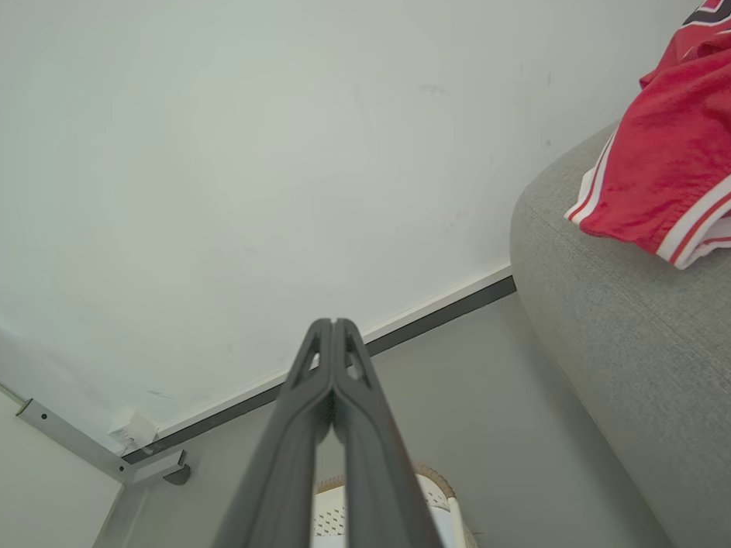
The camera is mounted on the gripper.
How far away from the viewer does the surface at [215, 42] sit? Reply in plain English.
=> The photo places the surface at [215, 42] at a depth of 57.6cm.
How far away from the viewer does the surface at [508, 187] sit? Reply in plain English.
=> The photo places the surface at [508, 187] at a depth of 71.3cm.
How far away from the viewer does the surface at [454, 260] sit? Reply in plain English.
=> The photo places the surface at [454, 260] at a depth of 78.0cm.
How far away from the viewer does the surface at [145, 280] sit? Reply in plain English.
=> The photo places the surface at [145, 280] at a depth of 76.7cm.
How far away from the viewer does the surface at [339, 26] sit? Reply in plain English.
=> The photo places the surface at [339, 26] at a depth of 57.8cm.
How far away from the viewer does the surface at [208, 277] sit? Reply in plain English.
=> The photo places the surface at [208, 277] at a depth of 77.2cm.
Find the distance between the surface at [598, 244] and the camera. Reply in plain English.
=> The camera is separated from the surface at [598, 244] by 32.6cm.
